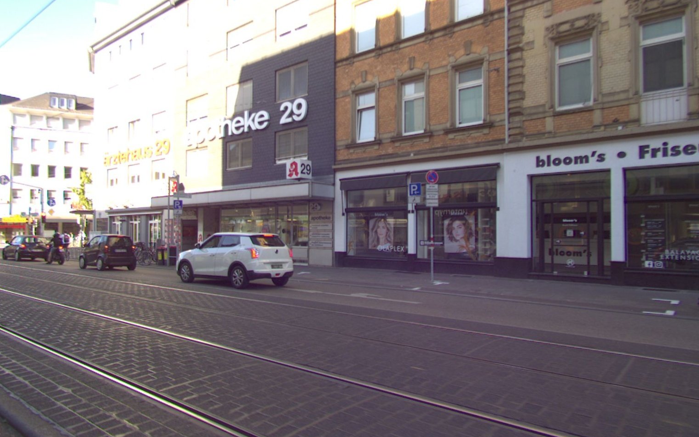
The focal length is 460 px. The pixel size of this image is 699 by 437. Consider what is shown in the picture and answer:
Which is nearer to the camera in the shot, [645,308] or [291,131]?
[645,308]

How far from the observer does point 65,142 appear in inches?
2188

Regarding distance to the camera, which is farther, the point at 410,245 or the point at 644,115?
the point at 410,245

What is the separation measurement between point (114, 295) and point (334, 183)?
11735 millimetres

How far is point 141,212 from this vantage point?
30287mm

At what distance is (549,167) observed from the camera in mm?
15107

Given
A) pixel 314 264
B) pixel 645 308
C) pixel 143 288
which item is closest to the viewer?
pixel 645 308

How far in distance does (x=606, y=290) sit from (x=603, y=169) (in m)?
3.61

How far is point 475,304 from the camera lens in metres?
10.8

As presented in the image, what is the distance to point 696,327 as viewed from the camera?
8450 mm

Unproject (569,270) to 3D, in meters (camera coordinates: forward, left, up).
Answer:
(17.69, -8.04, -1.86)

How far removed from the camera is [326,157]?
20.6 metres

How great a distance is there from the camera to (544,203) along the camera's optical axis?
15499mm

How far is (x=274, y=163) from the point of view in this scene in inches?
895

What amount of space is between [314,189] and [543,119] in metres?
8.88

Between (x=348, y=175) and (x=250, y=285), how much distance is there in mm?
9044

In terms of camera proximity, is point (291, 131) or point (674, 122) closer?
point (674, 122)

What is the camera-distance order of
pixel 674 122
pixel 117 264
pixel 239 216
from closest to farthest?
pixel 674 122
pixel 117 264
pixel 239 216

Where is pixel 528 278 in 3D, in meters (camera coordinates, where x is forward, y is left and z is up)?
(15.30, -5.72, -1.86)

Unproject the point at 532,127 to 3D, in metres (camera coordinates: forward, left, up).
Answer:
(15.43, -5.87, 2.85)

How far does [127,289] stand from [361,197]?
38.1ft

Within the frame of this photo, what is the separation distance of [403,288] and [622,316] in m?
5.89

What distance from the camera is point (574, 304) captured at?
11115 millimetres
